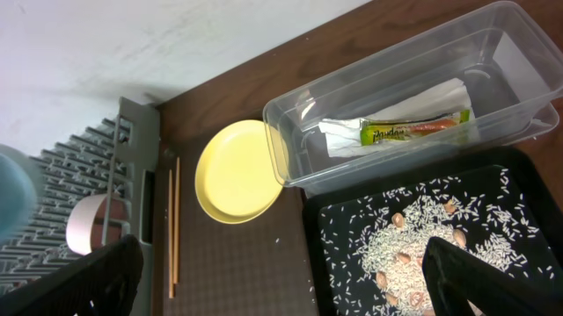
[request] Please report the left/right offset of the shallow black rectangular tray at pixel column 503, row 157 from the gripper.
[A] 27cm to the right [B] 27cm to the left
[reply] [A] 27cm to the right
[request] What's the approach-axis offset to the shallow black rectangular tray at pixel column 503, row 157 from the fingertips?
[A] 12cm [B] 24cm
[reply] [B] 24cm
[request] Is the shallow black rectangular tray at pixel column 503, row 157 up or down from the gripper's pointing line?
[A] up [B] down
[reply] [B] down
